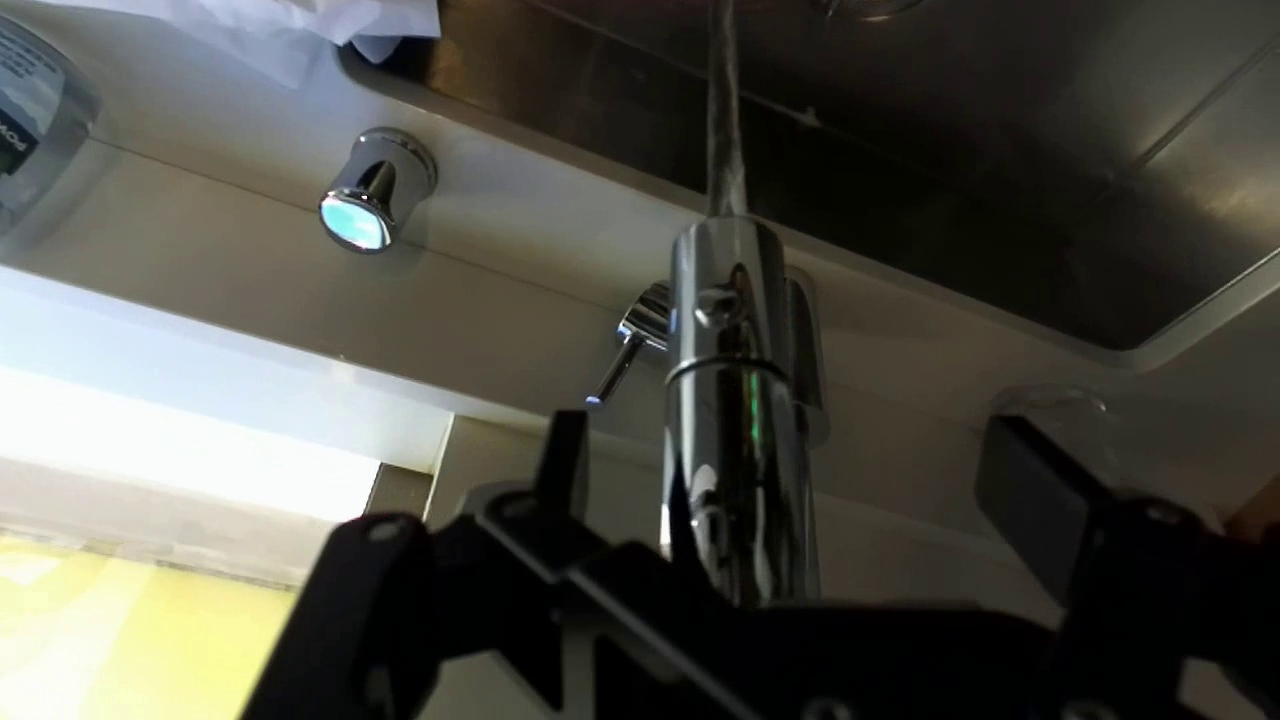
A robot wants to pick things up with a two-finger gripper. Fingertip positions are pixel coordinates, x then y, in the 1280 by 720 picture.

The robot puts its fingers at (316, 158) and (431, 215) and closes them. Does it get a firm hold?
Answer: Yes

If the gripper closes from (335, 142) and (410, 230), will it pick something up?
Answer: Yes

